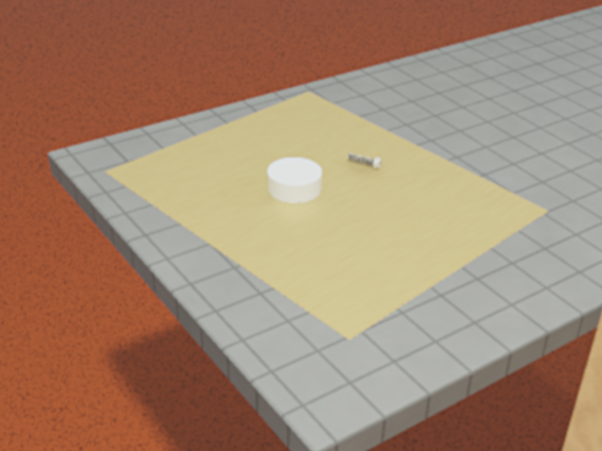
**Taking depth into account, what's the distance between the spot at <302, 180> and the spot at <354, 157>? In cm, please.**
9.3

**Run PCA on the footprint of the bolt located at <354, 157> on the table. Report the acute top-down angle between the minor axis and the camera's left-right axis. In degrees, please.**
67

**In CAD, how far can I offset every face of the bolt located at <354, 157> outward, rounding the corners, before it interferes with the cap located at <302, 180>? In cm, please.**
5.2

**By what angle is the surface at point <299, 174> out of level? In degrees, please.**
0

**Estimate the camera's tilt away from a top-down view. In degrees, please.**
56

